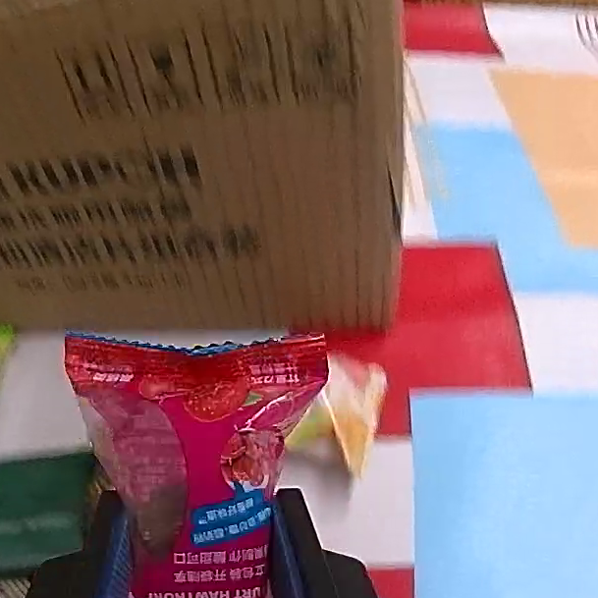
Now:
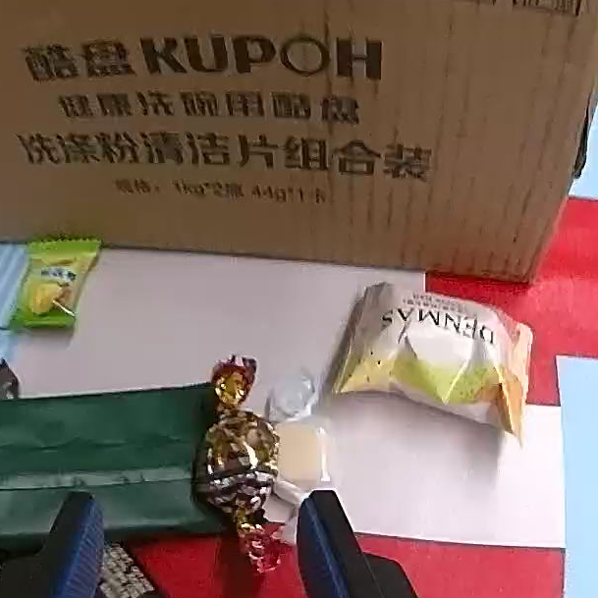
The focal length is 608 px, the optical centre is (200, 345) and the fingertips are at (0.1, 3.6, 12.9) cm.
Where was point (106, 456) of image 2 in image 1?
[14, 510]
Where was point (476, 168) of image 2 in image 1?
[303, 240]
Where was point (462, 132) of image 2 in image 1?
[281, 212]
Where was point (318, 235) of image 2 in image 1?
[186, 309]
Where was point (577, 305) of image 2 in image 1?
[435, 343]
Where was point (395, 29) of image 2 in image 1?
[201, 139]
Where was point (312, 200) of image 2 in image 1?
[174, 283]
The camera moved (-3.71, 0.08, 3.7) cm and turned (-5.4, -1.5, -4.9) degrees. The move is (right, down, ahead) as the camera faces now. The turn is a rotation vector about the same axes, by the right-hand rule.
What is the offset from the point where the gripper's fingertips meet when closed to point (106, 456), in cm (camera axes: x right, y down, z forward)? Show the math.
Match in image 1: (14, 510)
Lens distortion: too large to triangulate
Depth ≈ 16.9 cm
Right of the camera = (x − centre x) × depth ÷ focal length = (106 − 200) × 16.9 ÷ 608 = -2.6 cm
Down from the camera = (y − centre y) × depth ÷ focal length = (456 − 345) × 16.9 ÷ 608 = 3.1 cm
From the fingertips = (right, down, depth) − fingertips = (-2.6, 3.1, 16.9) − (0.1, 3.6, 12.9) = (-2.7, -0.5, 4.0) cm
Between the fingers? no
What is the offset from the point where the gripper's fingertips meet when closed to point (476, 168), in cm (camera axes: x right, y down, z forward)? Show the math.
Match in image 1: (303, 240)
Lens distortion: too large to triangulate
Depth ≈ 15.9 cm
Right of the camera ≈ 8.1 cm
Down from the camera ≈ -5.2 cm
From the fingertips = (right, down, depth) − fingertips = (8.1, -5.2, 15.9) − (0.1, 3.6, 12.9) = (8.0, -8.8, 3.0) cm
Between the fingers? no
